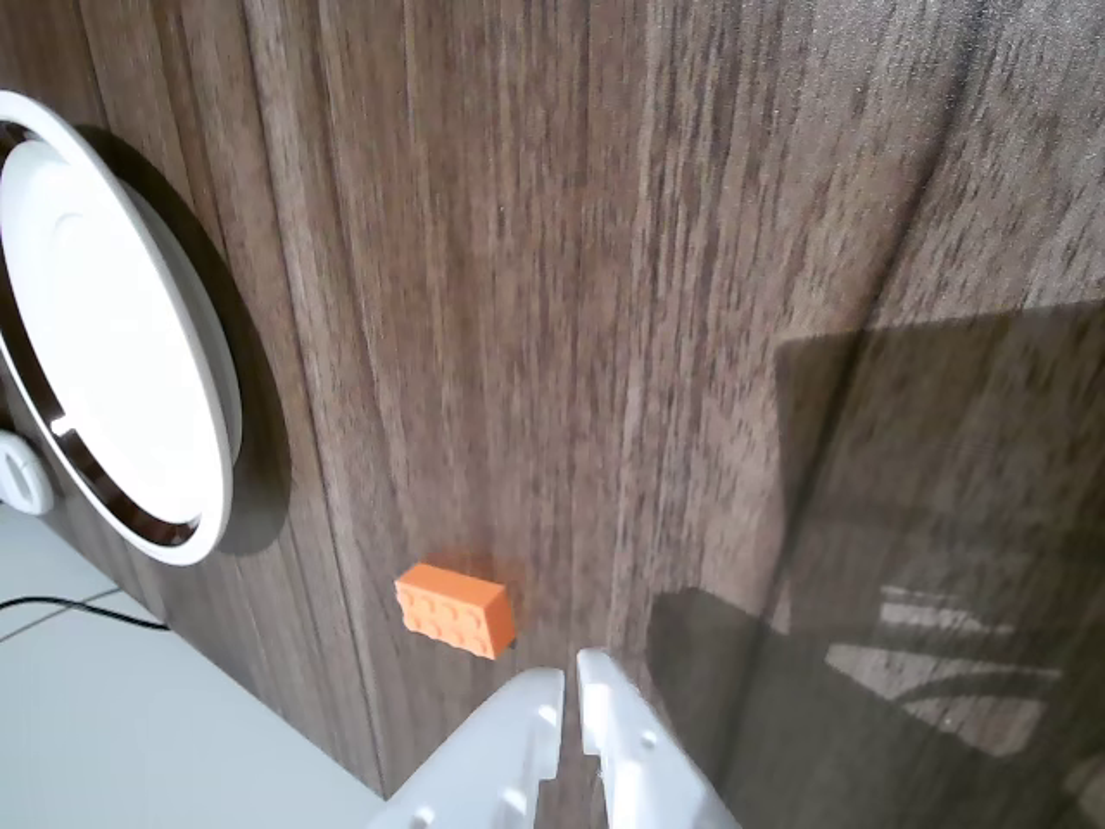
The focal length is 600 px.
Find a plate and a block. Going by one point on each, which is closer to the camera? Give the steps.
Plate: at (106, 348), depth ≈ 25.5 cm
Block: at (454, 607), depth ≈ 17.0 cm
Depths: 17.0 < 25.5
Closer to the camera: block
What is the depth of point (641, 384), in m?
0.118
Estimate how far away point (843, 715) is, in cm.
12.1
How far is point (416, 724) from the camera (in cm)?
24.2
